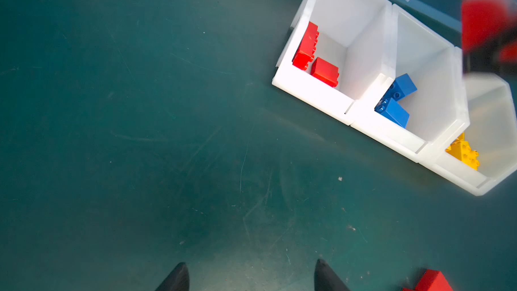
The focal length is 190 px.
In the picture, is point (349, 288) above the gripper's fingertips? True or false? false
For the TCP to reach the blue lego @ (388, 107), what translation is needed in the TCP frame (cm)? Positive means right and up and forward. [+19.5, +1.3, +20.5]
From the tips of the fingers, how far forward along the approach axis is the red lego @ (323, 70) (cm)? 23.7
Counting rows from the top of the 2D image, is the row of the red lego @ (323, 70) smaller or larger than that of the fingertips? smaller
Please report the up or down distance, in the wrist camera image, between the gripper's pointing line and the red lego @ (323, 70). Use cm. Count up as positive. +5.6
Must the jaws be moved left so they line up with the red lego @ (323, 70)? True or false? false
